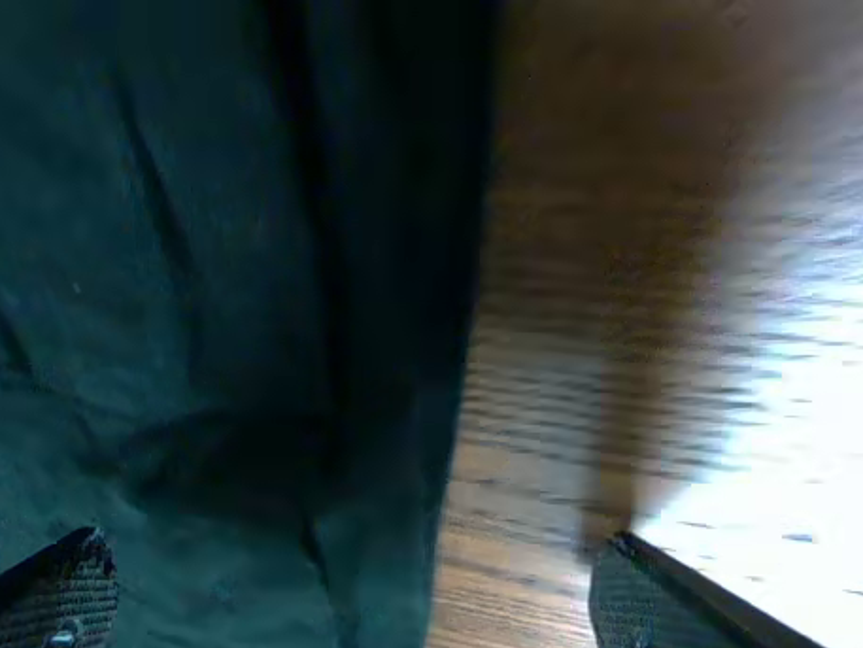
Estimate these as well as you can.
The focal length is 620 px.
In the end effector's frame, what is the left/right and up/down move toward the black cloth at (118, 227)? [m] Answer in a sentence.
Aligning the claw with the black cloth at (118, 227) in gripper coordinates takes 0.036 metres to the left and 0.047 metres up.
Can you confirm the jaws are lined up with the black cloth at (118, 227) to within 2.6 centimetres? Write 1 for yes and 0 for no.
0
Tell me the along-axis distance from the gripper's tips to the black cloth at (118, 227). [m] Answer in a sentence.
In the gripper's forward direction, the gap from the tips to the black cloth at (118, 227) measures 0.021 metres.
